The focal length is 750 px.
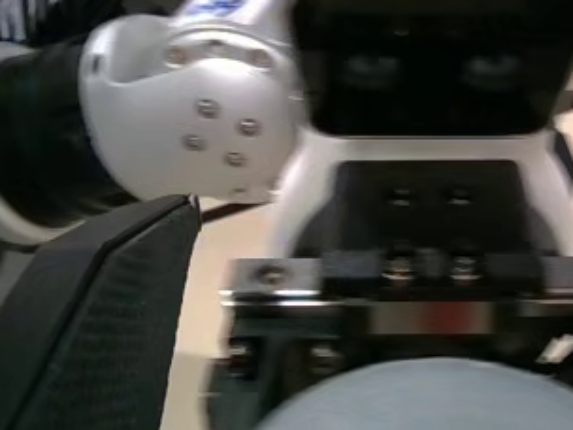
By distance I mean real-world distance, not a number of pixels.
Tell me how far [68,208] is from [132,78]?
0.054m

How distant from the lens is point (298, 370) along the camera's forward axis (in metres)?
0.128

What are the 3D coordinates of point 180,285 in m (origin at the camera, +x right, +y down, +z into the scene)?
(-0.013, 0.009, 0.100)

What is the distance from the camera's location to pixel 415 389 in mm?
88

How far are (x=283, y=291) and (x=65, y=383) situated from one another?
0.056 m

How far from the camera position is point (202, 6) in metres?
0.208

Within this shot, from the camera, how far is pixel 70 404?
0.069m

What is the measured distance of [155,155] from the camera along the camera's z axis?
0.216m

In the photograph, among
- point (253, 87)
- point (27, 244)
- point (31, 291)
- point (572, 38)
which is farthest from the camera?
point (27, 244)

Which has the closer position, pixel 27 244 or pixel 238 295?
pixel 238 295

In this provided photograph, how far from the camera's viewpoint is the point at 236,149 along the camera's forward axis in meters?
0.208

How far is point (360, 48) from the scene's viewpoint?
0.112m

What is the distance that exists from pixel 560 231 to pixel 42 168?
0.157m

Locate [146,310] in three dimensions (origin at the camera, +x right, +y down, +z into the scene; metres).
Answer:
(-0.015, 0.010, 0.087)

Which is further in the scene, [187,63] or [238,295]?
[187,63]

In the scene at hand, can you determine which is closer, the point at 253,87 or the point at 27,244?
the point at 253,87

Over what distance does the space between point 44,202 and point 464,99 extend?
15.7 cm

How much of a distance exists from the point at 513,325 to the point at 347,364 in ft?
0.092

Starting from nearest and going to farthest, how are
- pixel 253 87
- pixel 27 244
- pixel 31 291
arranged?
pixel 31 291 → pixel 253 87 → pixel 27 244

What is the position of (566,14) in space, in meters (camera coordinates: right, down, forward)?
(0.039, -0.028, 0.100)

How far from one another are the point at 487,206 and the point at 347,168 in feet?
0.090

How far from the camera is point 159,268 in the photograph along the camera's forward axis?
0.092 meters

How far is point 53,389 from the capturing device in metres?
0.066
